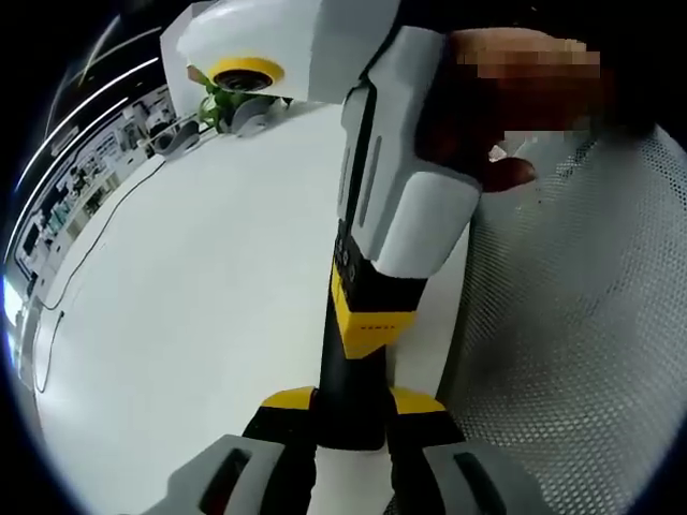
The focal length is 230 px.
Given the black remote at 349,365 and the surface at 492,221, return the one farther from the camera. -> the surface at 492,221
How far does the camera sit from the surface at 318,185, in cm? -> 24.9 cm
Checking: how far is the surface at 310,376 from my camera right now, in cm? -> 13.1 cm
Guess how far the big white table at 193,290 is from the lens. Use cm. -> 17.0 cm
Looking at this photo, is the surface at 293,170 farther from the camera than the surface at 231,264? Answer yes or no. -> yes
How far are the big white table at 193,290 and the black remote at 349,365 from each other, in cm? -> 16.1 cm
